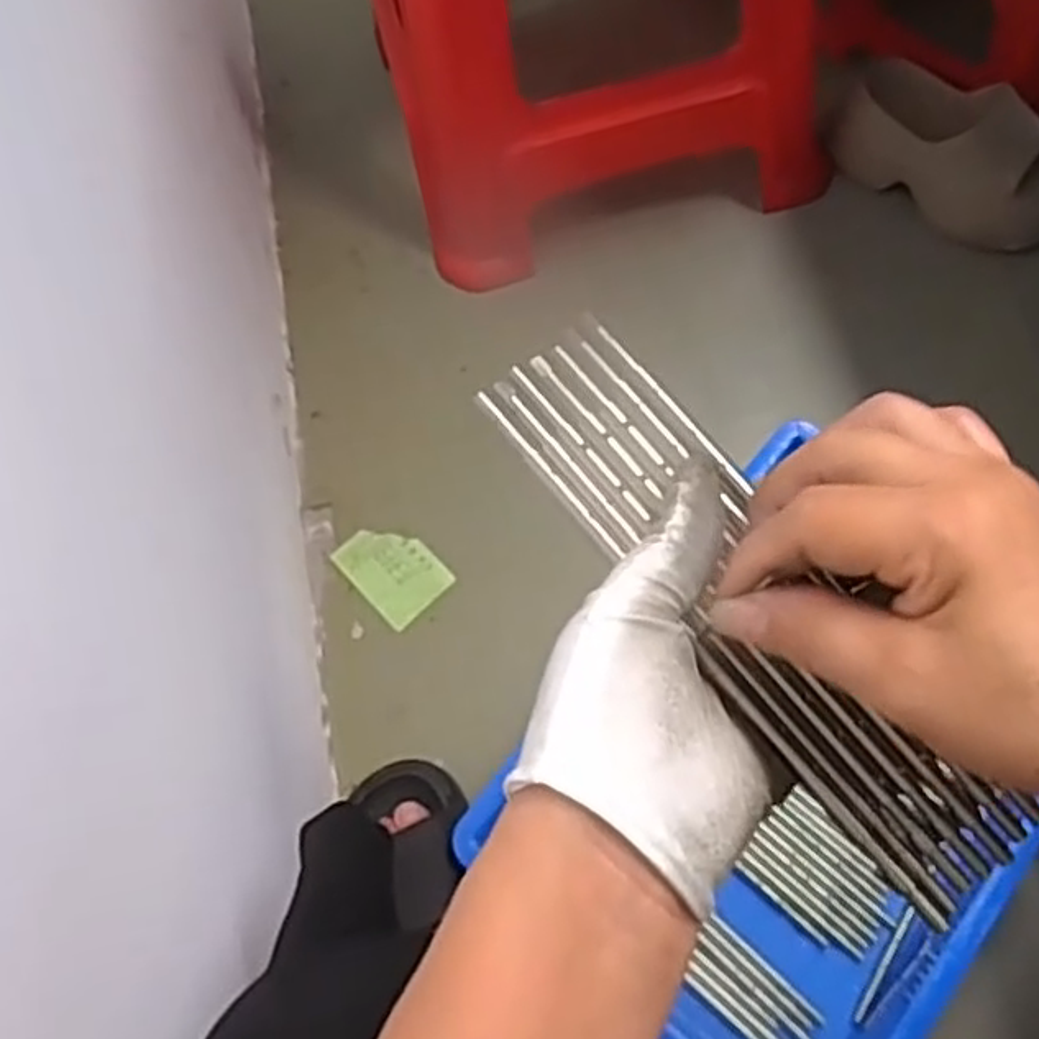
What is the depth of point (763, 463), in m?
0.324
